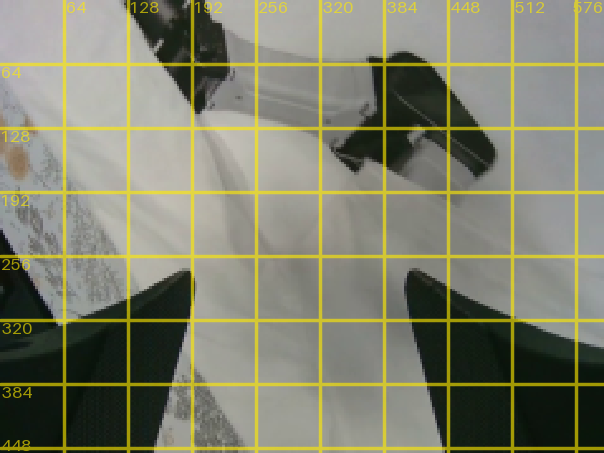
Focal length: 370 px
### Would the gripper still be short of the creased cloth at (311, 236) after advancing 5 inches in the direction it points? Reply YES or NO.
NO

